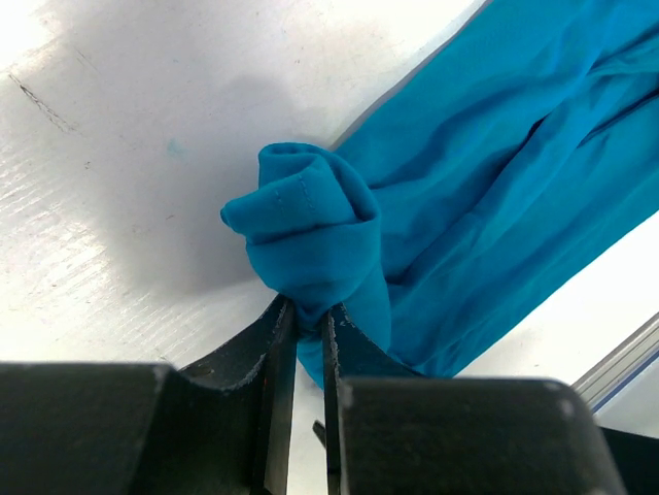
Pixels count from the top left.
Which one is farther, camera-wise: the spot at pixel (207, 221) or the spot at pixel (115, 406)?
=> The spot at pixel (207, 221).
How far into the scene is the spot at pixel (132, 279), counting from the camera?
=> 13.5 cm.
Tell me by how much the spot at pixel (483, 339) is farther from the camera than the spot at pixel (149, 251).
=> 11.1 cm.
What's the depth to the spot at pixel (603, 283)?
=> 29.3 cm.
How far into the scene is the spot at pixel (375, 320), counting from the camera?
=> 16.6 cm.
What's the as-the-crow-flies distance from the spot at pixel (149, 251) to the spot at pixel (115, 406)?
=> 11.1 cm.
